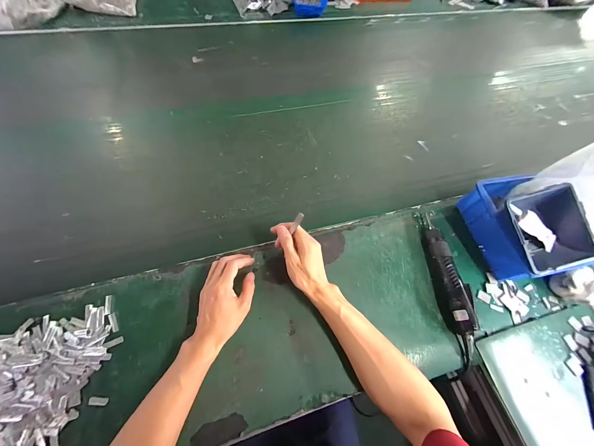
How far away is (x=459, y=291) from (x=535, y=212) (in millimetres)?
216

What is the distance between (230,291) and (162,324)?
0.411 ft

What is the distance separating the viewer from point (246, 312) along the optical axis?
39.5 centimetres

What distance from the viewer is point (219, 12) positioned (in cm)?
83.6

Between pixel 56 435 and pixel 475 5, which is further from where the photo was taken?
pixel 475 5

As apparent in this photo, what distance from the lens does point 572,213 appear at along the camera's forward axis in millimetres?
439

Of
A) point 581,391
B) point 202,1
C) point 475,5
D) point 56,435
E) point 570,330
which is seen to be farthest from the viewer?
point 475,5

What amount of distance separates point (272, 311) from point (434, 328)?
288mm

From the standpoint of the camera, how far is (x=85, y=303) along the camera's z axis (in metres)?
0.404

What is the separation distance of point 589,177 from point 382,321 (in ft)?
1.402

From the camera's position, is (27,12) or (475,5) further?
(475,5)

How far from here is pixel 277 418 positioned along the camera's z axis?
1.211 feet

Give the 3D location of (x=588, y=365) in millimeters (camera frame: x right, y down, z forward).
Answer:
(497, 244, 431)

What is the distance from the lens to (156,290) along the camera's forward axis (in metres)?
0.425

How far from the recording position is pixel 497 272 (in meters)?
0.503

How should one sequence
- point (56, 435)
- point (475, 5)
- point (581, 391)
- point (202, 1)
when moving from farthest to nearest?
1. point (475, 5)
2. point (202, 1)
3. point (581, 391)
4. point (56, 435)

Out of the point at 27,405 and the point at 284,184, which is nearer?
the point at 27,405

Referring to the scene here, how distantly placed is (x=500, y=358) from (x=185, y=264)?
58.4 cm

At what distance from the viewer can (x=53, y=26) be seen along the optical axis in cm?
73.0

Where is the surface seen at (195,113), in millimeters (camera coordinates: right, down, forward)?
(-278, -299, 691)

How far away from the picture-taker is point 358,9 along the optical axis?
37.41 inches

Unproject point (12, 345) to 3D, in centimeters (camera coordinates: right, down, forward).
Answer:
(-40.7, 17.5, 36.1)

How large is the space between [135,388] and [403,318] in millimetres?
439
